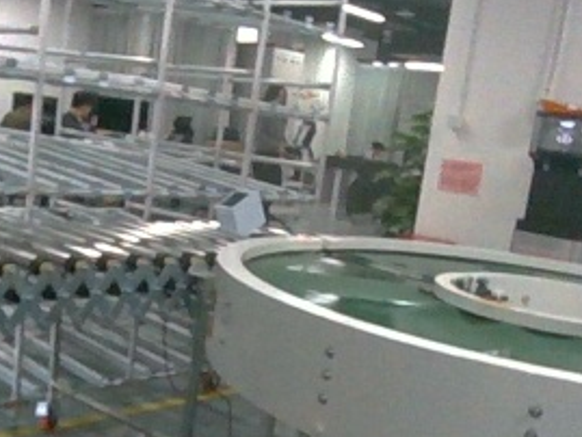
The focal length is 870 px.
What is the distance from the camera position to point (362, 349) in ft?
5.097

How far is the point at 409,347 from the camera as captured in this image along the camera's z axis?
1.502 metres

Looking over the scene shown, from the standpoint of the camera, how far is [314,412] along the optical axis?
5.278 feet

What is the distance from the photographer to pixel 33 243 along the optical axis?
90.25 inches
